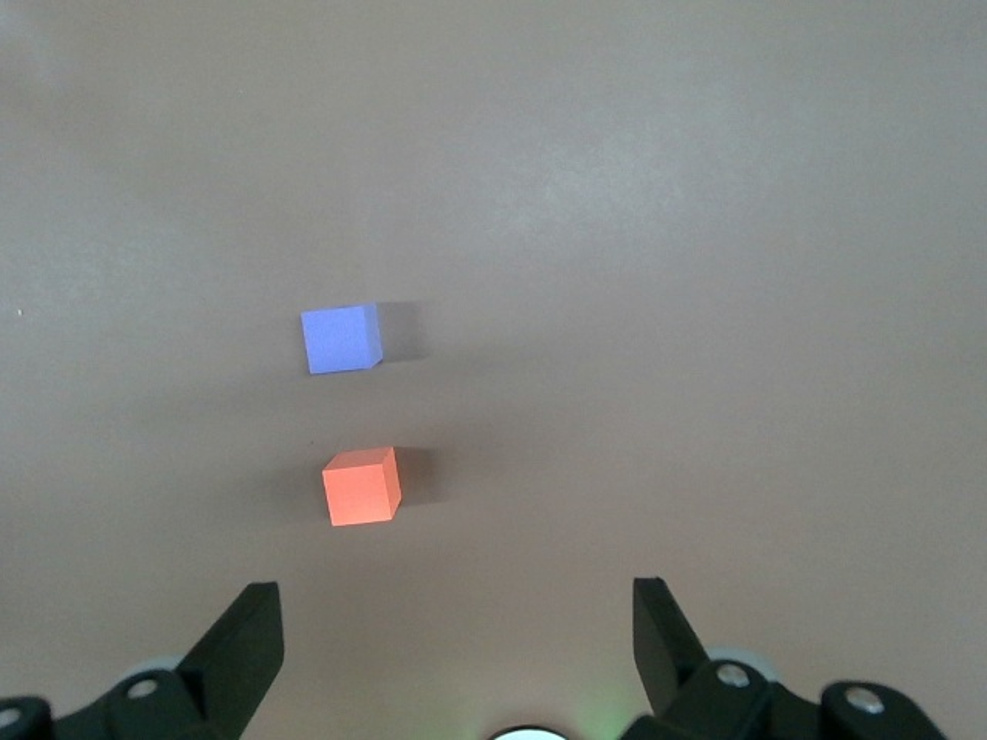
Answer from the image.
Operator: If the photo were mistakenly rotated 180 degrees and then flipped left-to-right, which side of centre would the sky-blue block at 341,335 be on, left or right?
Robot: Left
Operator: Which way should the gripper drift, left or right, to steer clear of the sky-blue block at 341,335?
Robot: Right
